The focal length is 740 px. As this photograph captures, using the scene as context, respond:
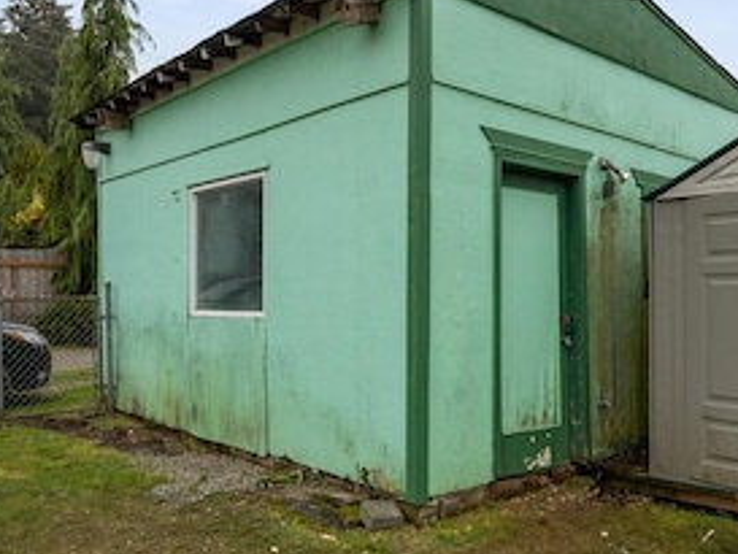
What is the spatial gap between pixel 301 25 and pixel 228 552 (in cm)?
343

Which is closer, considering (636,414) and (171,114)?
(636,414)

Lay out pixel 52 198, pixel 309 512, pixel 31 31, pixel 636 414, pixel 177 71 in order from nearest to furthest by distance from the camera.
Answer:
pixel 309 512 < pixel 636 414 < pixel 177 71 < pixel 52 198 < pixel 31 31

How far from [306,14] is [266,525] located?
328 cm

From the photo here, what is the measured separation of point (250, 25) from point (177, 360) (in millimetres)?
3148

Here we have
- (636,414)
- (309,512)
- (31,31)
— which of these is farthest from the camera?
(31,31)

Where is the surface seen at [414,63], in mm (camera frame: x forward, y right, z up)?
(4333, 307, 1198)

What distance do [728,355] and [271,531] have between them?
9.51ft

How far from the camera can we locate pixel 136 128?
820 centimetres

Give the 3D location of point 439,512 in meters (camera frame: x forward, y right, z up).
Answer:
(4.26, 0.43, -1.39)

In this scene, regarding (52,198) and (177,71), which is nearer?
(177,71)

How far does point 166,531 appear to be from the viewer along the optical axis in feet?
15.0

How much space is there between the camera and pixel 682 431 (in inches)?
173

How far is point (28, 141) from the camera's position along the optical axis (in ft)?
97.6

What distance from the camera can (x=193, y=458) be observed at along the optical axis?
6.44 m

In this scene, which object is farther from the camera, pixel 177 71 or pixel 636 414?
pixel 177 71

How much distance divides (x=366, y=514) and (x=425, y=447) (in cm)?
52

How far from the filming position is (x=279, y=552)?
403 cm

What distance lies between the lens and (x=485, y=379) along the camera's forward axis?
14.8 ft

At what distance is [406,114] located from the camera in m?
4.38

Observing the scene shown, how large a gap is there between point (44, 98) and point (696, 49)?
109 feet

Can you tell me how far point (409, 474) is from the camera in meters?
4.27

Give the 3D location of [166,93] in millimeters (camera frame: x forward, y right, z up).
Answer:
(7440, -1699, 1624)
